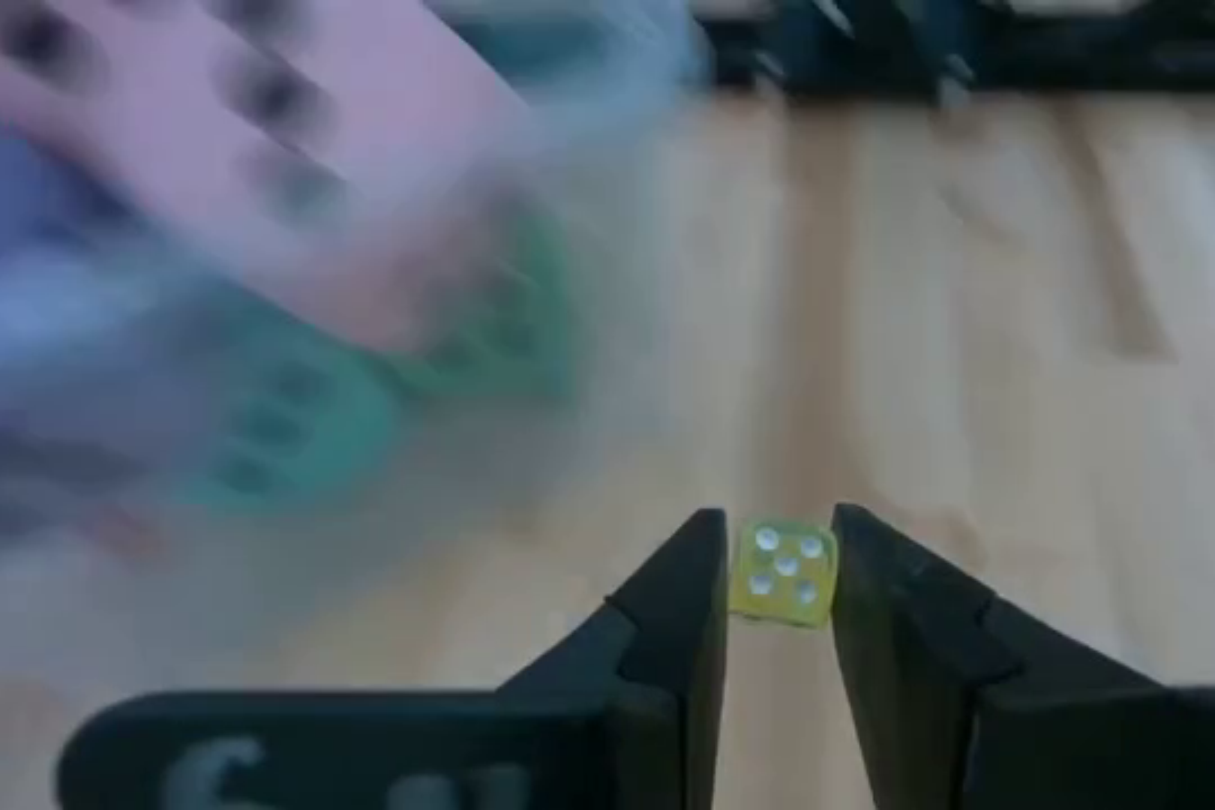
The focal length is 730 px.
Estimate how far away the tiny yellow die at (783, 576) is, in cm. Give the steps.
Physical size ≈ 1.4 cm
Edge pixels: (776, 620), (792, 522)
Size in the image = √((792 - 776)² + (620 - 522)²) = 99 px
Distance from the camera = focal length · physical size / size in the image = 730 · 1.4 / 99 = 10.3 cm
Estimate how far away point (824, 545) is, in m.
0.102
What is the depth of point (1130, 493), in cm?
25.9
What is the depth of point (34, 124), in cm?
17.6
